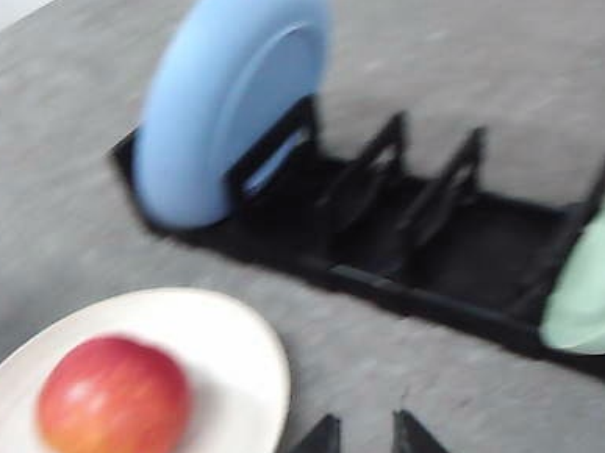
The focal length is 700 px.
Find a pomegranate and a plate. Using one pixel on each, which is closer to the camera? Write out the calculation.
Pomegranate: at (116, 410), depth ≈ 36.3 cm
Plate: at (235, 347), depth ≈ 44.4 cm
Compare the depths: 36.3 < 44.4
Closer: pomegranate
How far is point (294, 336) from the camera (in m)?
0.465
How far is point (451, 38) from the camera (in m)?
0.709
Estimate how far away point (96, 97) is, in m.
0.739
